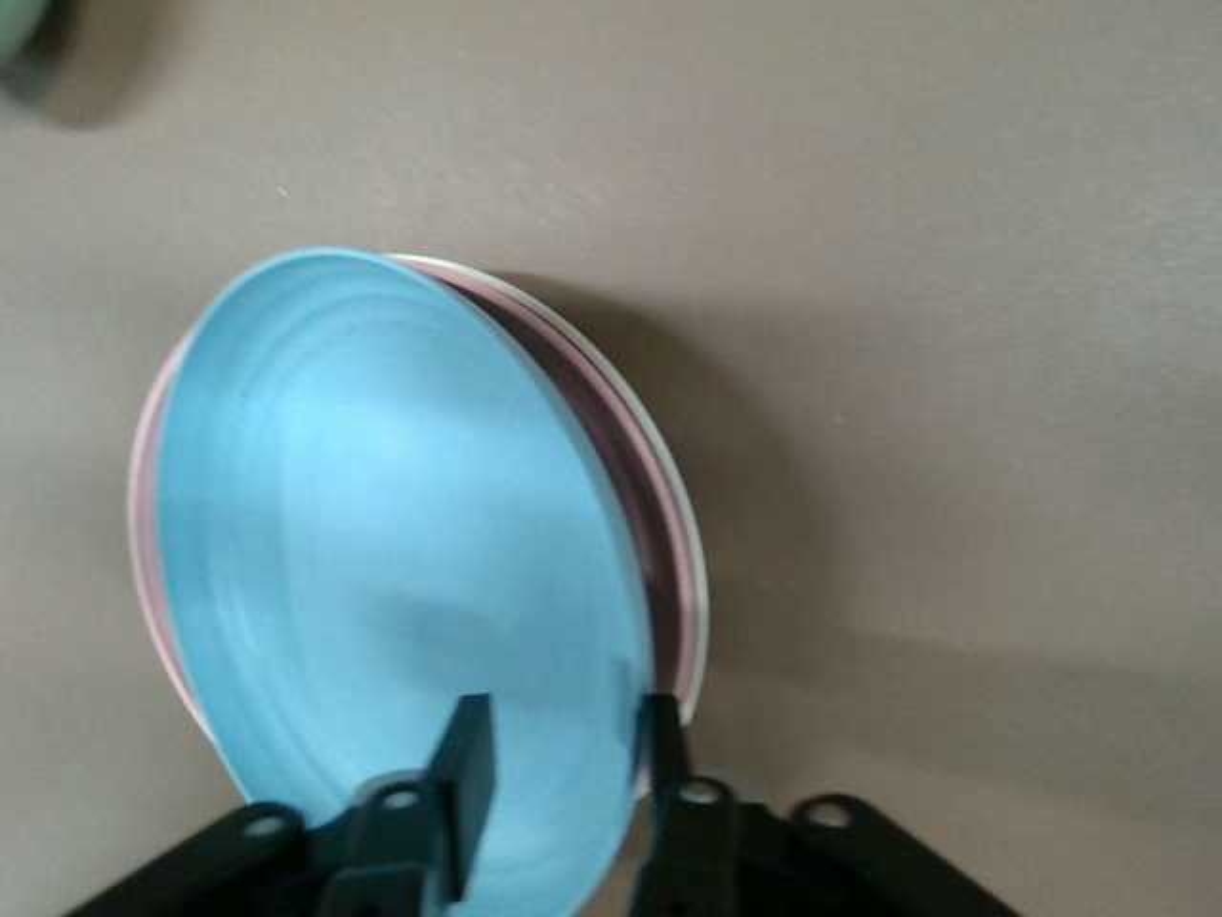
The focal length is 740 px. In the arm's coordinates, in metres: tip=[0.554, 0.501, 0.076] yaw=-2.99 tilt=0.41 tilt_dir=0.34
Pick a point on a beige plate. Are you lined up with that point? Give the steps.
Beige plate: pixel (676, 535)
Where the gripper would land: (615, 675)
Offset right in the image ≈ 0.013 m
Offset up in the image ≈ 0.035 m
Image right, in the arm's axes = (cos(yaw), sin(yaw)) = (cos(-2.99), sin(-2.99)) = (-0.989, -0.151)
Image up, in the arm's axes = (-sin(yaw), cos(yaw)) = (0.151, -0.989)
Move = offset right × image right + offset up × image up = 0.013 × (-0.989, -0.151) + 0.035 × (0.151, -0.989) = (-0.008, -0.037) m
Target = tip + move = (0.554, 0.501) + (-0.008, -0.037) = (0.546, 0.464) m
Length of the move = √((-0.008)² + (-0.037)²) = 0.038 m
Lined up (within 0.02 m)? 0.038 ≥ 0.02, so no
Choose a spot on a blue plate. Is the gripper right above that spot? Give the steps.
Blue plate: pixel (382, 574)
Where the gripper would land: (615, 675)
Offset right in the image ≈ -0.077 m
Offset up in the image ≈ 0.016 m
Image right, in the arm's axes = (cos(yaw), sin(yaw)) = (cos(-2.99), sin(-2.99)) = (-0.989, -0.151)
Image up, in the arm's axes = (-sin(yaw), cos(yaw)) = (0.151, -0.989)
Move = offset right × image right + offset up × image up = -0.077 × (-0.989, -0.151) + 0.016 × (0.151, -0.989) = (0.079, -0.004) m
Target = tip + move = (0.554, 0.501) + (0.079, -0.004) = (0.633, 0.497) m
Length of the move = √(0.079² + (-0.004)²) = 0.079 m
Lined up (within 0.02 m)? 0.079 ≥ 0.02, so no
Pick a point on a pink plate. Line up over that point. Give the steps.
Pink plate: pixel (640, 516)
Where the gripper would land: (615, 675)
Offset right in the image ≈ 0.004 m
Offset up in the image ≈ 0.041 m
Image right, in the arm's axes = (cos(yaw), sin(yaw)) = (cos(-2.99), sin(-2.99)) = (-0.989, -0.151)
Image up, in the arm's axes = (-sin(yaw), cos(yaw)) = (0.151, -0.989)
Move = offset right × image right + offset up × image up = 0.004 × (-0.989, -0.151) + 0.041 × (0.151, -0.989) = (0.002, -0.041) m
Target = tip + move = (0.554, 0.501) + (0.002, -0.041) = (0.556, 0.460) m
Length of the move = √(0.002² + (-0.041)²) = 0.041 m
Already lined up (within 0.02 m)? 0.041 ≥ 0.02, so no
